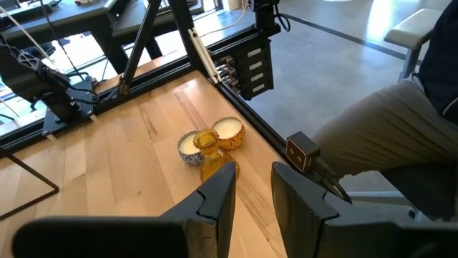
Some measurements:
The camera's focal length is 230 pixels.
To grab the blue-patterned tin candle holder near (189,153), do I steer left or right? left
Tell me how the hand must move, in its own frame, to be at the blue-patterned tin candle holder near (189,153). 8.6 cm left, 12.6 cm down, 28.8 cm forward
